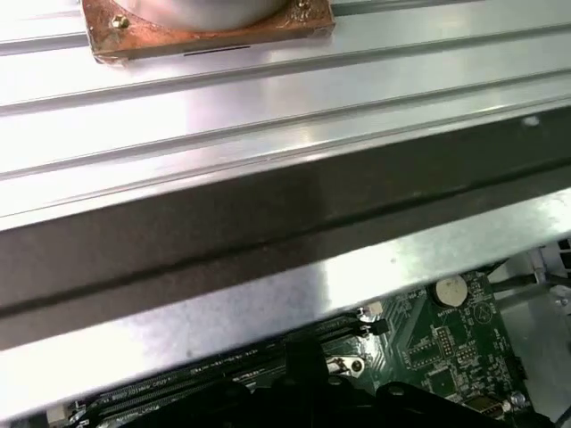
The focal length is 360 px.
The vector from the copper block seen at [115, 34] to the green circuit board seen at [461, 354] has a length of 27.7 cm.
